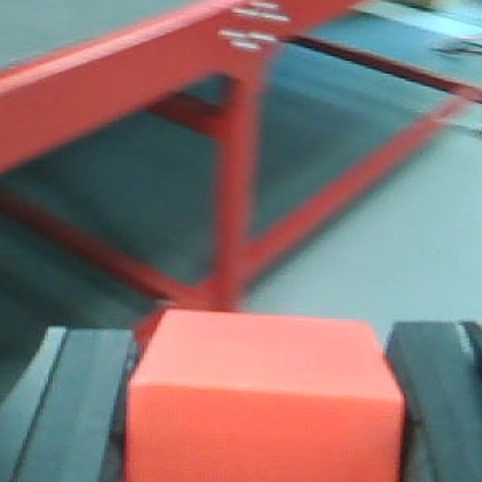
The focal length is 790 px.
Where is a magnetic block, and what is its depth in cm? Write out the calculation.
Position in the image: (265, 420)
Opposite edges: (128, 441), (399, 444)
Span in pixels = √((399 − 128)² + (444 − 441)²) = 271 px
True span ≈ 3.4 cm
Depth = focal length × true span / span in pixels = 790 × 3.4 / 271 = 9.9 cm
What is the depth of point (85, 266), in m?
1.768
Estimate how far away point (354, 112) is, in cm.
248.6
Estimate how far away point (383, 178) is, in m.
2.153
